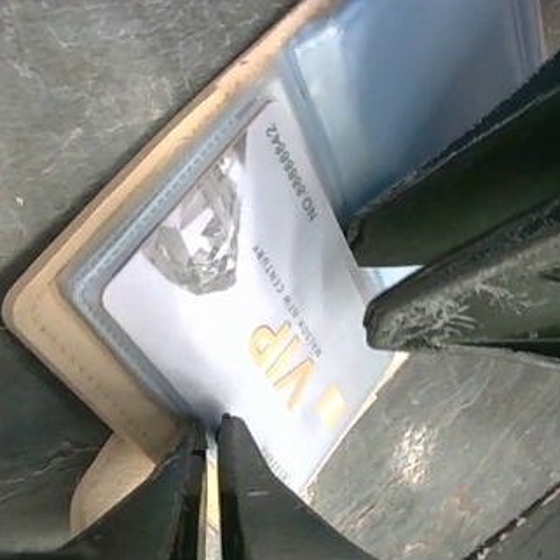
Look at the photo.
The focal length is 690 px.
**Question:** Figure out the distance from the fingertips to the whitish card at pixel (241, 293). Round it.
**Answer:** around 3 centimeters

